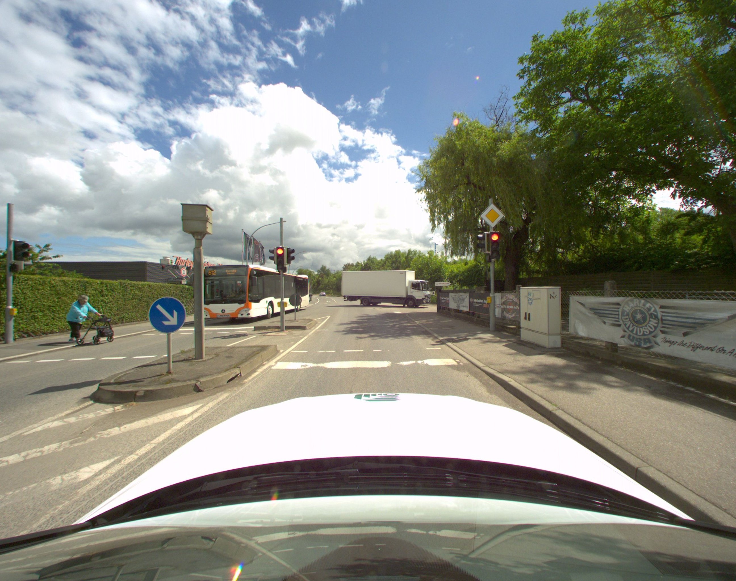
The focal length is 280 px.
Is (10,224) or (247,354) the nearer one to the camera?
(247,354)

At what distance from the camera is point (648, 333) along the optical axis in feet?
14.0

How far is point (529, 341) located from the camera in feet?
22.3

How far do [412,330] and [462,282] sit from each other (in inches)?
1116

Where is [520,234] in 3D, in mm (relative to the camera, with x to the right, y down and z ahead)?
(10085, -3661, 18822)

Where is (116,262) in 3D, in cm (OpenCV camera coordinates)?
(-2305, -236, 2472)

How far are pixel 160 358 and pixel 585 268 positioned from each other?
2235cm

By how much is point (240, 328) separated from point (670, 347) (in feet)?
40.5

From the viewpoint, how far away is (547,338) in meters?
6.14

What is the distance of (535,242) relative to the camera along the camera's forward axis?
65.2 ft

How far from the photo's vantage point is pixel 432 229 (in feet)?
52.0

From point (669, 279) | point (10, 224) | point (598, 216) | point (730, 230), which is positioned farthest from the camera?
point (598, 216)

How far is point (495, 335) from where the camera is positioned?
8.09m

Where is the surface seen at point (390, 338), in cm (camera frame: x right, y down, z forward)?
(53, 153, 863)

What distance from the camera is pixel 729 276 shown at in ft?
36.0

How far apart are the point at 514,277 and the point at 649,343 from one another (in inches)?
656

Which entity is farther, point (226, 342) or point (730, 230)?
point (730, 230)

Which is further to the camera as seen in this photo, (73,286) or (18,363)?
(73,286)

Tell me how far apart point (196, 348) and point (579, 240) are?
18.4m

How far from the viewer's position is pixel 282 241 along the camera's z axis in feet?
34.4

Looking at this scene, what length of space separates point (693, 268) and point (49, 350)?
76.8 feet

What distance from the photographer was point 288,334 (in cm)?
959

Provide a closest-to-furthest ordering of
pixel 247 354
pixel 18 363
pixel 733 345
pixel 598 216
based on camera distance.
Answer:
1. pixel 733 345
2. pixel 247 354
3. pixel 18 363
4. pixel 598 216
